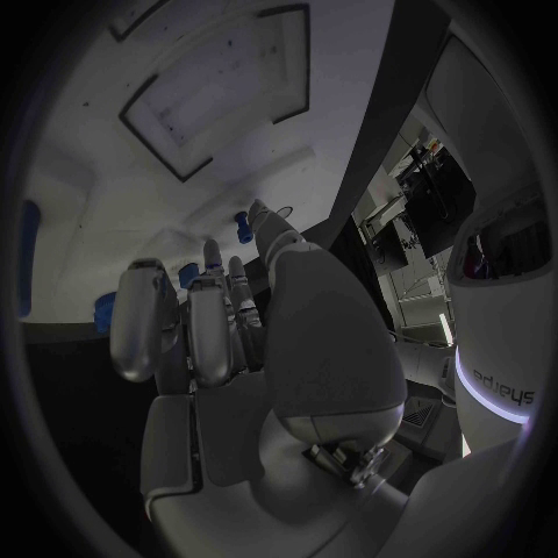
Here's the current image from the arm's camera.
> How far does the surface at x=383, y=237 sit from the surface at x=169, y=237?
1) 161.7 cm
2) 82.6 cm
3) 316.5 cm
1
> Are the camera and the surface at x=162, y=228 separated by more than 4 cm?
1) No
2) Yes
2
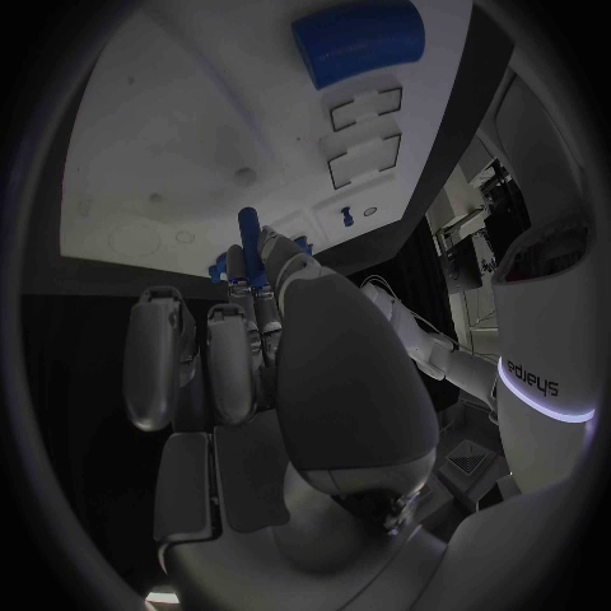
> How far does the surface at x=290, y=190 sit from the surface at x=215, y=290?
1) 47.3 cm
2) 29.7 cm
2
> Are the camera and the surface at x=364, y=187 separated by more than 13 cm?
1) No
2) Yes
2
